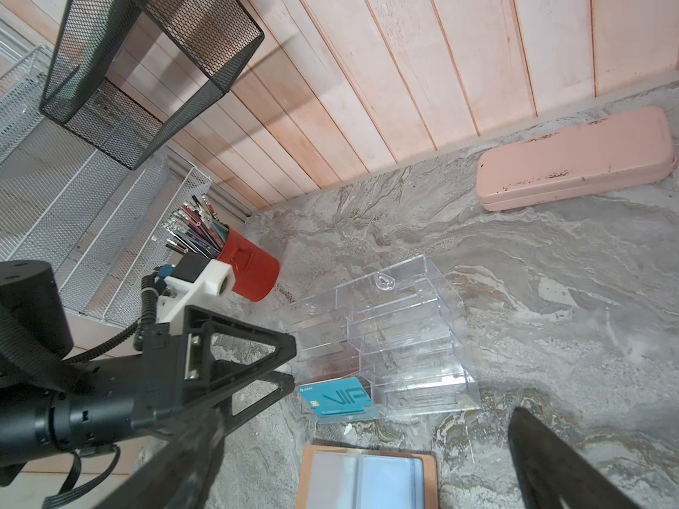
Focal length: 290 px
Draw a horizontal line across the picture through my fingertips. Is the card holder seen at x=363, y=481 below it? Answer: Yes.
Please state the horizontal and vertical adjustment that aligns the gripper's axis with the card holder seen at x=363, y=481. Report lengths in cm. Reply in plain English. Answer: To center the card holder seen at x=363, y=481 on the tool axis, the gripper moves 0.5 centimetres to the left and 22.7 centimetres down.
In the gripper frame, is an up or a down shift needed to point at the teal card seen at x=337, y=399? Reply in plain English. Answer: In the tool frame, the vertical direction toward the teal card seen at x=337, y=399 is down.
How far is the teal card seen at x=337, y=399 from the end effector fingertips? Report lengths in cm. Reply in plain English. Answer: Measured from the fingertips, the teal card seen at x=337, y=399 is 25.0 centimetres away.
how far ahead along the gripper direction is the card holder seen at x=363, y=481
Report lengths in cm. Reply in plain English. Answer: The axial distance from the jaws to the card holder seen at x=363, y=481 is 10.6 centimetres.
